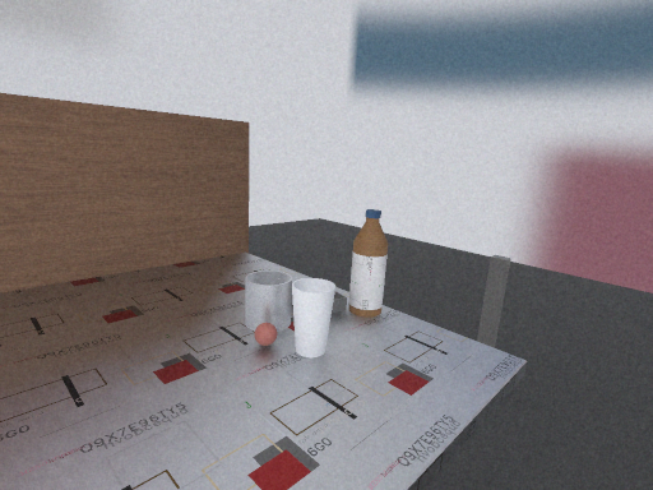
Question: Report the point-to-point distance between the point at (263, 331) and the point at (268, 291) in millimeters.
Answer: 71

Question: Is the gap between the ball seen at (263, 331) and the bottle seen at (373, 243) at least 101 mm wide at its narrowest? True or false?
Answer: True.

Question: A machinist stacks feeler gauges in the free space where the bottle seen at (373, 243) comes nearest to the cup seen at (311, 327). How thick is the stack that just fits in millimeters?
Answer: 134

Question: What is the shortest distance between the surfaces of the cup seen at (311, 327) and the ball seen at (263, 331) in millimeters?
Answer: 31

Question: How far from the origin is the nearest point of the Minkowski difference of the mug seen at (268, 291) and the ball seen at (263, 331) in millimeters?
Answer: 22

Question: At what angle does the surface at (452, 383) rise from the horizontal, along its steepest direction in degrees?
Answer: 0

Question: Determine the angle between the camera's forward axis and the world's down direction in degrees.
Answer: 76

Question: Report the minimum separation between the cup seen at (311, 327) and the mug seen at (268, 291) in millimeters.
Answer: 50

